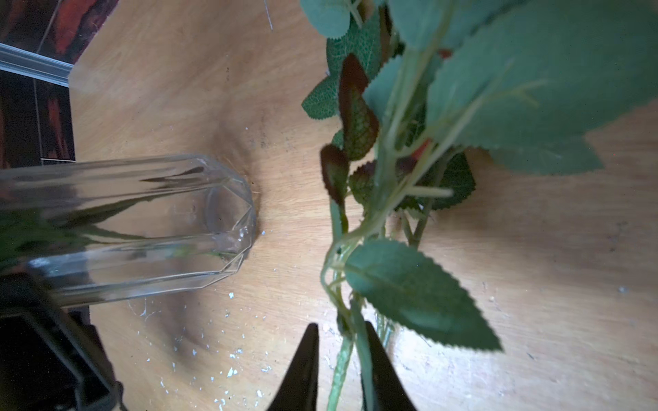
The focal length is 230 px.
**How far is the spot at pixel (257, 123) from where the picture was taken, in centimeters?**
20.1 centimeters or so.

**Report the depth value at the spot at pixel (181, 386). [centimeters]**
Looks like 30.8 centimeters.

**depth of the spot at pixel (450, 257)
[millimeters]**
About 127 millimeters from the camera.

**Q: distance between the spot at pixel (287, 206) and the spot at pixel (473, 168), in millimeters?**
I get 131 millimeters.

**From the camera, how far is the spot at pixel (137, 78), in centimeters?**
32.9 centimeters.

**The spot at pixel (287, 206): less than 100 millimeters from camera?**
no

